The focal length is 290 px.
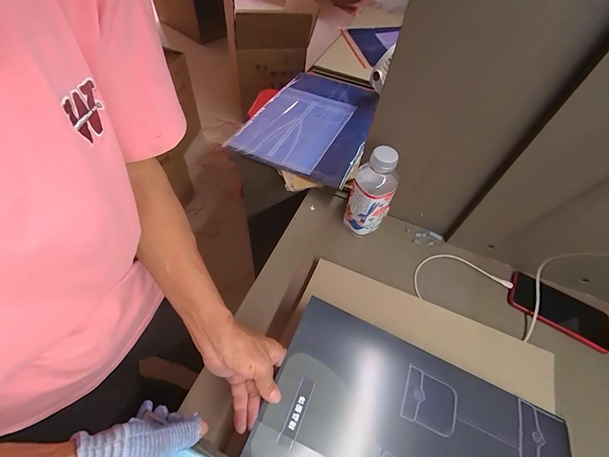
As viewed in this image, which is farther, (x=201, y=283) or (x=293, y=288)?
(x=293, y=288)

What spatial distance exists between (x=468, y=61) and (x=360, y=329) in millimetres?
368

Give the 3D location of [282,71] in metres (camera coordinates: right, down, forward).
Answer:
(-0.130, -0.949, 1.756)

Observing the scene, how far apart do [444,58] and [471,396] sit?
1.485 ft

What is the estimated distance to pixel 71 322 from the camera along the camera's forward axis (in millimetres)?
251

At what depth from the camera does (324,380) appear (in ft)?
1.216

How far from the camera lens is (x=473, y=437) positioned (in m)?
0.362

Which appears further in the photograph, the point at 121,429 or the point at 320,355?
the point at 320,355

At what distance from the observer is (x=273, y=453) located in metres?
0.326

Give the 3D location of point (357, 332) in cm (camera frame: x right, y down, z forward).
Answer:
(7.4, 14.6, 40.6)

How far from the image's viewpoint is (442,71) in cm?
40.4

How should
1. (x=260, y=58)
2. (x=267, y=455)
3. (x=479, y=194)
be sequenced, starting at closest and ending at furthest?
(x=267, y=455) < (x=479, y=194) < (x=260, y=58)

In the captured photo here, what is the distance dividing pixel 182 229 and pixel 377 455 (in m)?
0.347

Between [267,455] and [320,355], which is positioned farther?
[320,355]

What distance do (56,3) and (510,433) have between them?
589mm

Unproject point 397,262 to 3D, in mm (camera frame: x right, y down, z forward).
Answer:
(175, 65, 545)

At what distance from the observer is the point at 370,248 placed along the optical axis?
0.559 meters

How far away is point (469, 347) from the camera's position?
0.445m

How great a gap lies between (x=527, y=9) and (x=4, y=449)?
539 mm

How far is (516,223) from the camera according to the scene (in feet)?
1.898

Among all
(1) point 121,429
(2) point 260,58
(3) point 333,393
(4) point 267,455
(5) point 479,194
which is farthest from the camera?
(2) point 260,58

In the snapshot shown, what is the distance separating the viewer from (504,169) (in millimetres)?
417

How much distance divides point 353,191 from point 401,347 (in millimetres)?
259
